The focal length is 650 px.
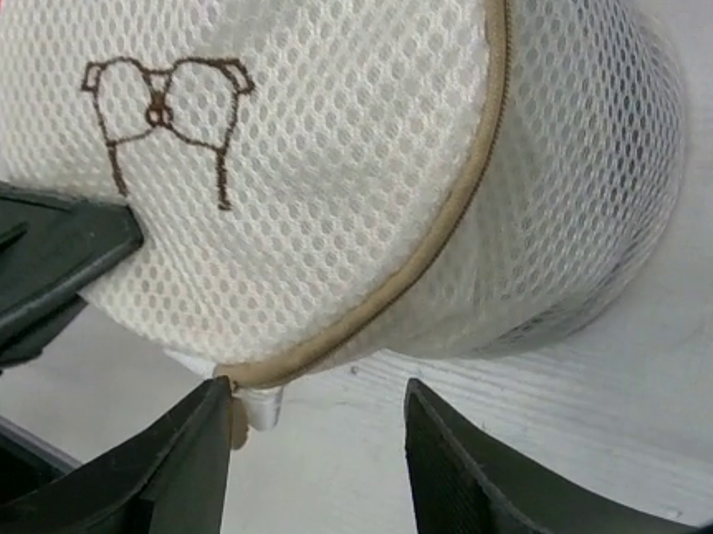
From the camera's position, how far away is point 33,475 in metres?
0.44

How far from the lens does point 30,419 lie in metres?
0.47

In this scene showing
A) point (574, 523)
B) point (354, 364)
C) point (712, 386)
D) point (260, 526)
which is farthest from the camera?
point (260, 526)

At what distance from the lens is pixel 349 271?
0.15 metres

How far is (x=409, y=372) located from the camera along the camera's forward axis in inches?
10.88

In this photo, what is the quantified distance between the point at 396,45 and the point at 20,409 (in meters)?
0.45

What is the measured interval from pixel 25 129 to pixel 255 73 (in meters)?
0.08

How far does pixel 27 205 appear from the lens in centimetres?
18.6

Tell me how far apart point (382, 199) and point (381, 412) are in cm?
16.3

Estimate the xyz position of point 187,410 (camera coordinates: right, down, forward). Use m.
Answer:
(-0.031, 0.027, 0.117)

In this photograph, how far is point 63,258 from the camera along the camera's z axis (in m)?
0.18

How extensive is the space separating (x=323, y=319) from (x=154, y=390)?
10.15 inches

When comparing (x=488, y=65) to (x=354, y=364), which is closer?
(x=488, y=65)

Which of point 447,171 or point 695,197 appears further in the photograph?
point 695,197

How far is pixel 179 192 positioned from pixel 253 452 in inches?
7.79

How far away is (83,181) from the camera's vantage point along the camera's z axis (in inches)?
7.23

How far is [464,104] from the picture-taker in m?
0.13

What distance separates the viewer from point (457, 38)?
0.421ft

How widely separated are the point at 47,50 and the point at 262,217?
82 millimetres

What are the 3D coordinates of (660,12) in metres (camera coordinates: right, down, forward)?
(0.099, -0.083, 0.221)

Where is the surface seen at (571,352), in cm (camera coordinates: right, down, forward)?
(7.7, 3.1, 23.7)

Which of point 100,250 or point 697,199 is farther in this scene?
point 697,199

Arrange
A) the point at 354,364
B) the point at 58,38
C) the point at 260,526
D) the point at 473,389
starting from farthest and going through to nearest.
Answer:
the point at 260,526 → the point at 354,364 → the point at 473,389 → the point at 58,38
